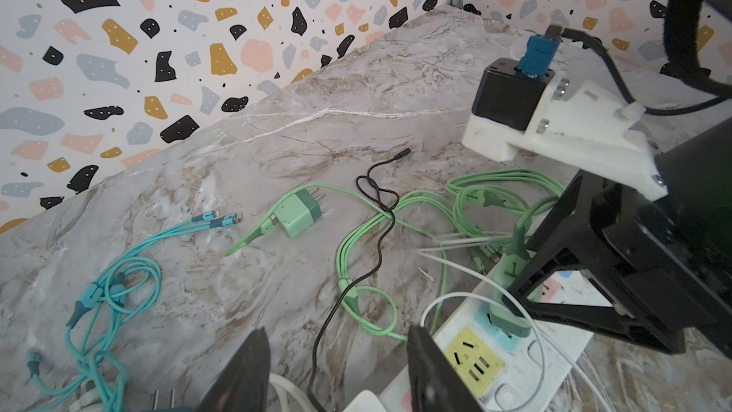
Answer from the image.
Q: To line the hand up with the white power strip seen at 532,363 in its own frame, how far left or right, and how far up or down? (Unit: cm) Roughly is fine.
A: 14 centimetres right / 13 centimetres down.
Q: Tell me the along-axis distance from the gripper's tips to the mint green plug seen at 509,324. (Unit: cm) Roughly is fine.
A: Approximately 8 centimetres.
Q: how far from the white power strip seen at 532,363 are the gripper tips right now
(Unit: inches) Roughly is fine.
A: Approximately 8 inches.
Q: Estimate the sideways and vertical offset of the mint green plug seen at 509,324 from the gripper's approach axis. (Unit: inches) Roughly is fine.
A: 5 inches right / 4 inches down.
